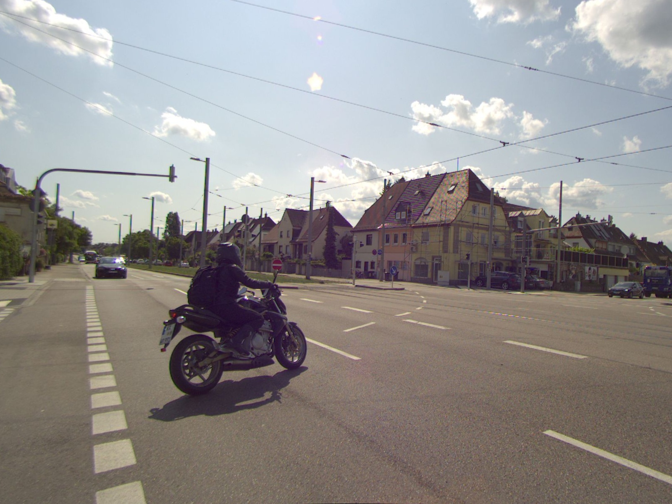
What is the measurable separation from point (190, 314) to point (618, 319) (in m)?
12.9

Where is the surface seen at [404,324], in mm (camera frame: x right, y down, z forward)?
(1506, 1530, 8970)

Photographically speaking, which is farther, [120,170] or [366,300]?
[120,170]

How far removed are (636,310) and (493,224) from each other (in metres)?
32.1

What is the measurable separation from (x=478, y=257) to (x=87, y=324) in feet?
138

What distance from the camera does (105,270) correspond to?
28542 millimetres

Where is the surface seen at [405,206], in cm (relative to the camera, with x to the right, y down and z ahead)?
(840, -526, 4978)

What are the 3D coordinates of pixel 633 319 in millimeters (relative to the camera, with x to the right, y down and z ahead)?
(9206, 2015, 12329)

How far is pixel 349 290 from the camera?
782 inches

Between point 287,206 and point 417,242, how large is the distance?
36.1m

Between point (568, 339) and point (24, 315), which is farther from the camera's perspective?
point (24, 315)

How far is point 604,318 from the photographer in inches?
492

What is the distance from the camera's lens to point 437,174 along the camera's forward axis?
166 feet

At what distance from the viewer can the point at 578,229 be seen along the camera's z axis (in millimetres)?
63138

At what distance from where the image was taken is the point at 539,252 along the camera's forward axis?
47.3m

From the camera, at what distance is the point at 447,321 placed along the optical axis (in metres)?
9.61

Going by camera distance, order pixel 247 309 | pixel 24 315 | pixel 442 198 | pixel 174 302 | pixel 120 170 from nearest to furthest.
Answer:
1. pixel 174 302
2. pixel 247 309
3. pixel 24 315
4. pixel 120 170
5. pixel 442 198

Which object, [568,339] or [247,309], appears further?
[568,339]

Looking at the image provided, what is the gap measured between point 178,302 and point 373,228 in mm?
49599

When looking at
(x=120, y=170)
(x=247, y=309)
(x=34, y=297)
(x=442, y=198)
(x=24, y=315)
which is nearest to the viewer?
(x=247, y=309)

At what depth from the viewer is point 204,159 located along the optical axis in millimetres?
31737

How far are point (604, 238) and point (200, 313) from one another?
74725mm

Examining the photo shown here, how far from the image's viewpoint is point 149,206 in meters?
53.0
